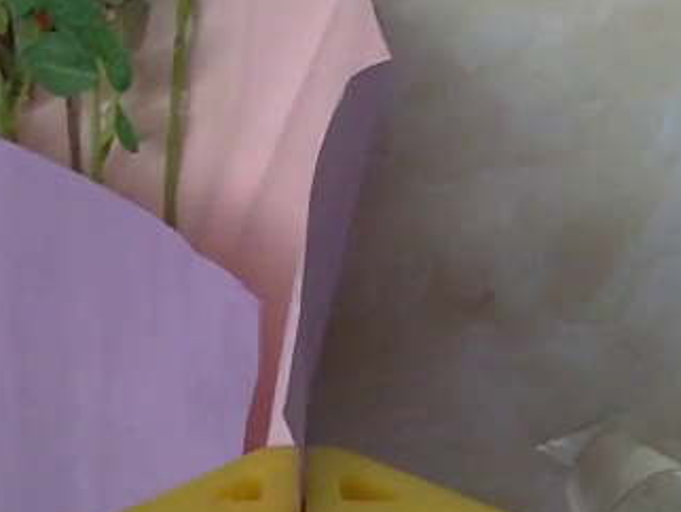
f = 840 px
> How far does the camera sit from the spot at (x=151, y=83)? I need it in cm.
approx. 39.0 centimetres
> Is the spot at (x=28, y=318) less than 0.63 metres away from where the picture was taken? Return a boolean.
true
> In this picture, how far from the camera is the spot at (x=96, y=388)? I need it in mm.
approx. 365 millimetres
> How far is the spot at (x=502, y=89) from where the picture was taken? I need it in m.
approx. 0.312 metres
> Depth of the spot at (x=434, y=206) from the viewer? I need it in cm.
approx. 32.0 centimetres
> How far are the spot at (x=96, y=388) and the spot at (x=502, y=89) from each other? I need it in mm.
approx. 213 millimetres
